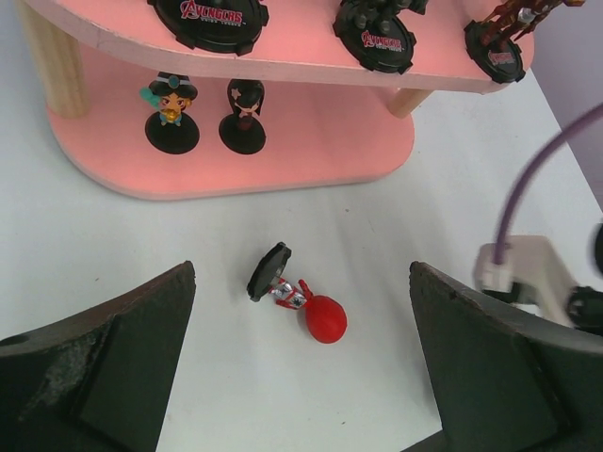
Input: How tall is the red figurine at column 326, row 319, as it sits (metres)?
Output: 0.048
